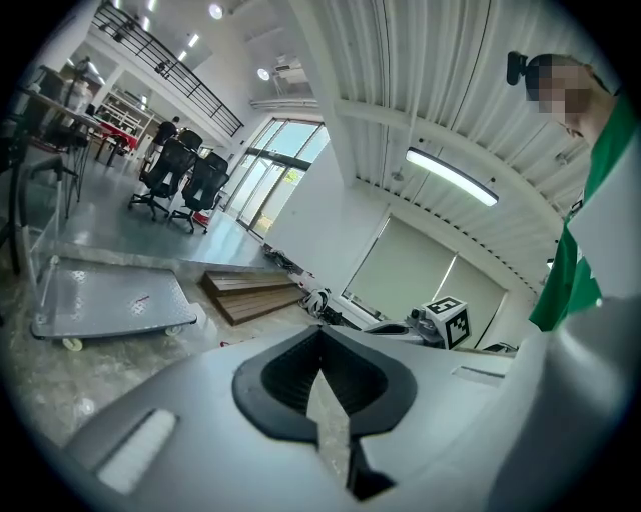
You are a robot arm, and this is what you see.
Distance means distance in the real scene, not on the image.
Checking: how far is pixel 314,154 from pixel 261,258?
348.2 centimeters
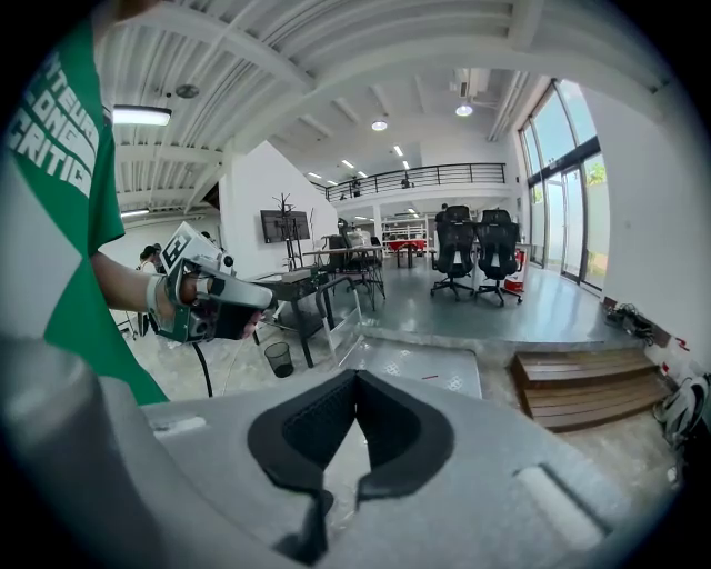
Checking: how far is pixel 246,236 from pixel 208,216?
304.7 centimeters
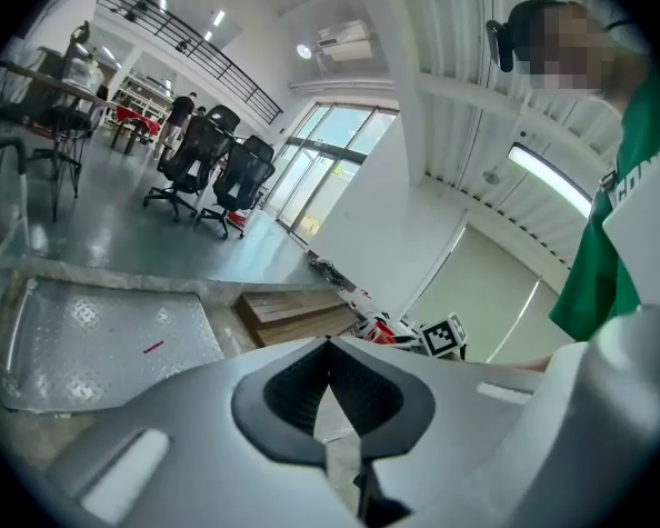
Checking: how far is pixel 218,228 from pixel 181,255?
92.8 centimeters
